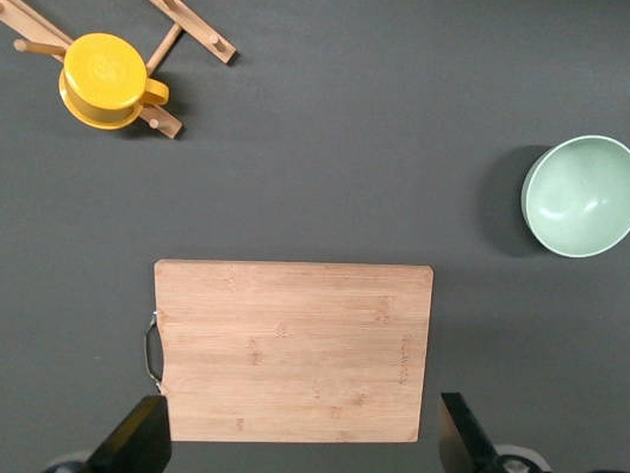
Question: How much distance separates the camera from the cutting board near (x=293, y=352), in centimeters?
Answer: 56.9 cm.

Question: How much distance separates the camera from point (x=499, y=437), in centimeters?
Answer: 60.9 cm.

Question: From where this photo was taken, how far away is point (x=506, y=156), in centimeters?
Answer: 53.5 cm.

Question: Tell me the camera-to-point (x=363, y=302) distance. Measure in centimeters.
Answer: 55.6 cm.

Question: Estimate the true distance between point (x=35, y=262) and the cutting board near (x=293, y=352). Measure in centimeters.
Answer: 32.5 cm.

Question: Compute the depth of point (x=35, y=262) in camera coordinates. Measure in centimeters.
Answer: 55.7 cm.

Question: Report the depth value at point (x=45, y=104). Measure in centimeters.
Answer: 52.2 cm.

